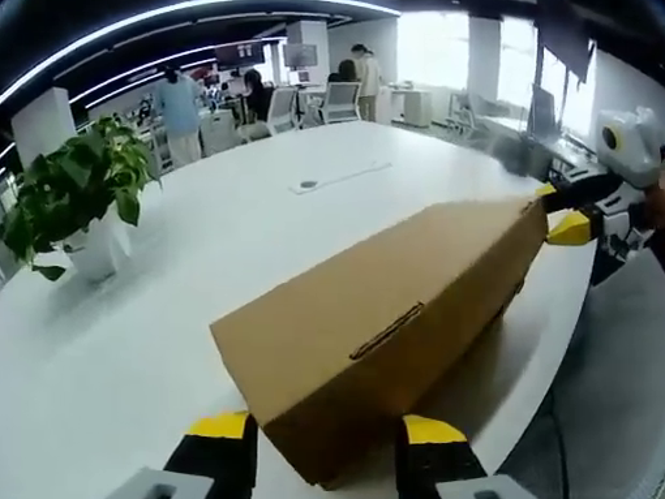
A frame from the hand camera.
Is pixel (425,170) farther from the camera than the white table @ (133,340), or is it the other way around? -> pixel (425,170)
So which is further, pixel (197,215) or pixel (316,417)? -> pixel (197,215)
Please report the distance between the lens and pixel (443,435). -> 7.4 cm
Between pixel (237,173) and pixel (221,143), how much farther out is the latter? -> 198.8 cm
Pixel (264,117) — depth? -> 245.7 cm
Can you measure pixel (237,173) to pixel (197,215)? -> 23.5 cm
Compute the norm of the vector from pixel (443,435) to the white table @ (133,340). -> 39.6 cm
